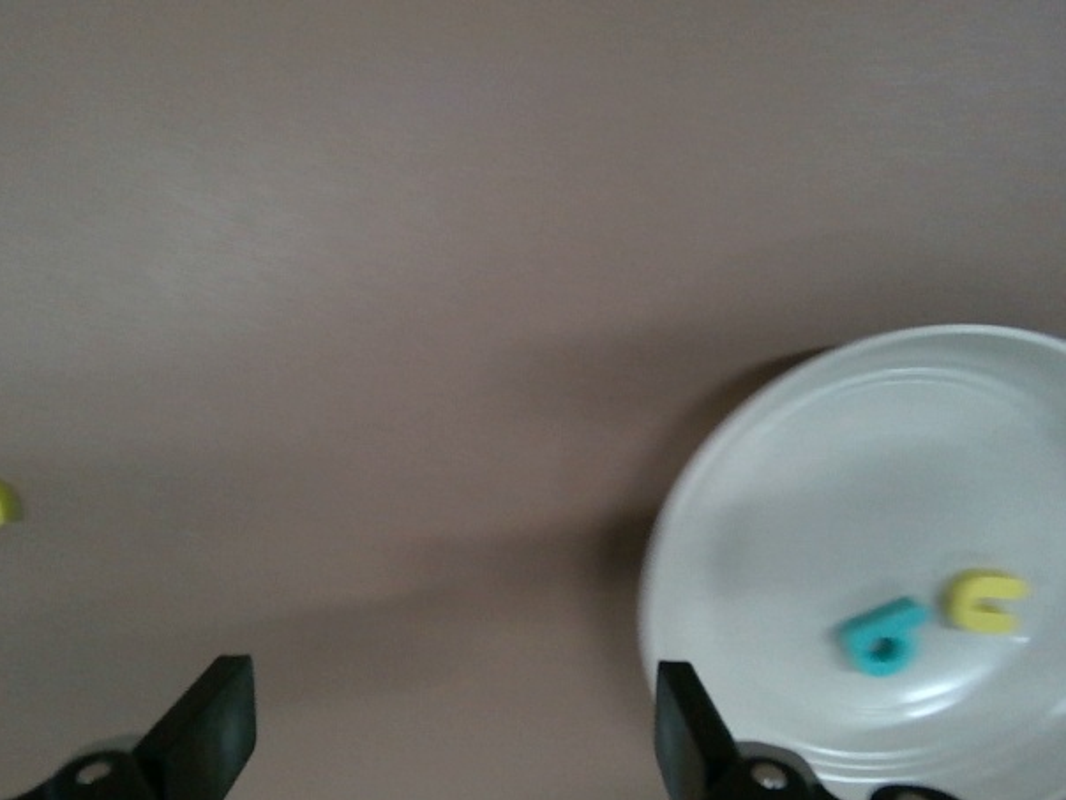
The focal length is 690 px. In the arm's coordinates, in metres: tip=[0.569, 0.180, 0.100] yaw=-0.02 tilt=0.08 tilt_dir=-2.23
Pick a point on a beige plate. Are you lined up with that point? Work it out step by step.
Beige plate: at (782, 460)
Going straight down, the gripper lands at: (487, 532)
Offset right in the image ~ 0.109 m
Offset up in the image ~ 0.029 m
Image right, in the arm's axes = (cos(yaw), sin(yaw)) = (cos(-0.02), sin(-0.02)) = (1.000, -0.020)
Image up, in the arm's axes = (-sin(yaw), cos(yaw)) = (0.020, 1.000)
Move = offset right * image right + offset up * image up = 0.109 * (1.000, -0.020) + 0.029 * (0.020, 1.000) = (0.110, 0.027) m
Goal = tip + move = (0.569, 0.180) + (0.110, 0.027) = (0.679, 0.207) m
Length of the move = sqrt(0.110**2 + 0.027**2) = 0.113 m
Lined up (within 0.02 m)? 0.113 >= 0.02, so no
